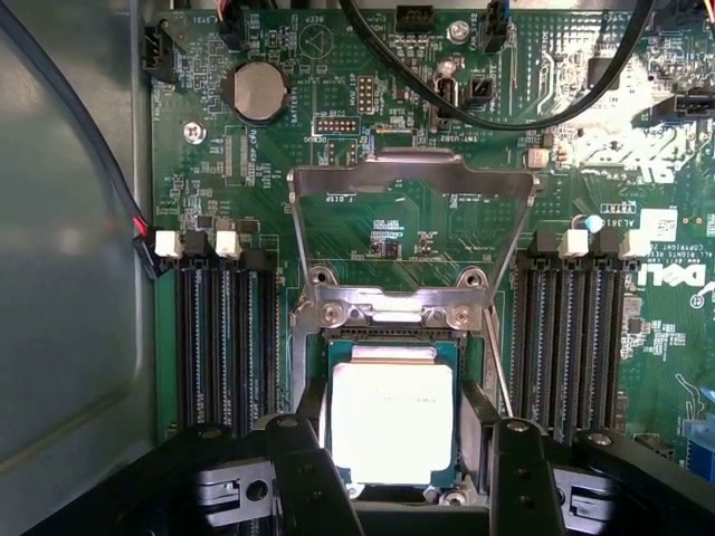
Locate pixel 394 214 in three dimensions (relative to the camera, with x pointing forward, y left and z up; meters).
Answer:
(0.162, -0.014, 0.021)

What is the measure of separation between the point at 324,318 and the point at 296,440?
65 millimetres

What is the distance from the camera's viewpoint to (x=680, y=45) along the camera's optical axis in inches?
6.08

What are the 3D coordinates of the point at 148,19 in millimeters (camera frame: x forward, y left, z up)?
(156, 75, 91)

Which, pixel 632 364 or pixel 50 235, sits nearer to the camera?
pixel 50 235

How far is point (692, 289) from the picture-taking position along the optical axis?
161mm

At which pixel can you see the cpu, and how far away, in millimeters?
(393, 420), 143 millimeters

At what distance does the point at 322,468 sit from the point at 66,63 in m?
0.127

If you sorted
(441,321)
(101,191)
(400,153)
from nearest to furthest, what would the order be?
(400,153), (101,191), (441,321)

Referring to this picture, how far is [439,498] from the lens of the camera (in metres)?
0.164

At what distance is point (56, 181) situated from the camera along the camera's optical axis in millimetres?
119

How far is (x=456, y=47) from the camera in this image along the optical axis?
157 millimetres

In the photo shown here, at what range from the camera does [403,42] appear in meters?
0.157

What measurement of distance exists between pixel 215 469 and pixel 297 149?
112 millimetres

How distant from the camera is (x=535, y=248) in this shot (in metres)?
0.144

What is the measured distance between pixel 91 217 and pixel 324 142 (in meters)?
0.081

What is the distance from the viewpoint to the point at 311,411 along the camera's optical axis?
0.398ft
